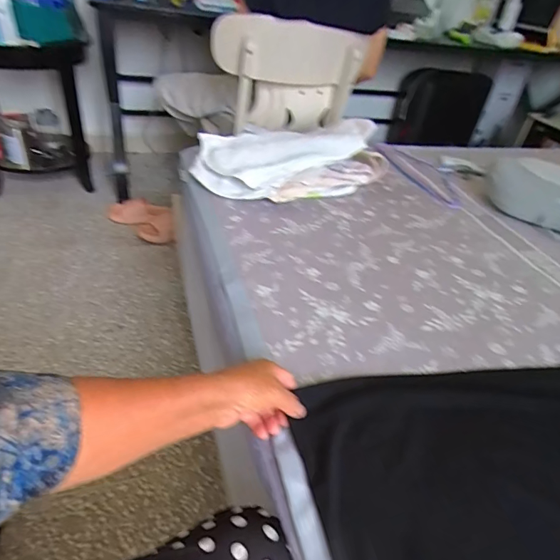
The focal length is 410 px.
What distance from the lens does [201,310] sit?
2.251 feet

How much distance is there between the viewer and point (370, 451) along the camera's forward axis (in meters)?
0.461

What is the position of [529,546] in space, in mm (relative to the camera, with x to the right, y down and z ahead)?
(240, 258, 400)

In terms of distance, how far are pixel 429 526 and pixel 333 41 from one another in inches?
43.38

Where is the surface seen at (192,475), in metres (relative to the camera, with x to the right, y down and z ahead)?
(-0.193, 0.433, 0.918)

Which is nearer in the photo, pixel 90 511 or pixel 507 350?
pixel 507 350

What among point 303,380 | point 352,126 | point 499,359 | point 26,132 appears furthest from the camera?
point 26,132

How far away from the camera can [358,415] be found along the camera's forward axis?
48.5cm

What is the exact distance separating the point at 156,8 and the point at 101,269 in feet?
3.004

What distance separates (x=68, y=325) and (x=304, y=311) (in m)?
0.876

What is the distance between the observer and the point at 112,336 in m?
1.222

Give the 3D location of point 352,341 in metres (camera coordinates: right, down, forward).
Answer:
(0.105, 0.089, 0.600)

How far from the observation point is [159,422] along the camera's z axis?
1.261 ft

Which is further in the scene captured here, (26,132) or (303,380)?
(26,132)

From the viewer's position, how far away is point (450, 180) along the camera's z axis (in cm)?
113.7

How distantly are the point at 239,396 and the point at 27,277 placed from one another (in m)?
1.241

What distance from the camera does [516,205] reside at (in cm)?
100.1

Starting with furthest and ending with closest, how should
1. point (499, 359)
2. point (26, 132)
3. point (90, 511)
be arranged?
point (26, 132) > point (90, 511) > point (499, 359)

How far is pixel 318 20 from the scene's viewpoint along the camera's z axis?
1041 mm

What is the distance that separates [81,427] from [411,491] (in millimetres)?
337

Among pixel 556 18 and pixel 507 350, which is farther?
pixel 556 18

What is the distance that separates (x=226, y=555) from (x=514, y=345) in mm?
500

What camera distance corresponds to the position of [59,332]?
1.194 meters
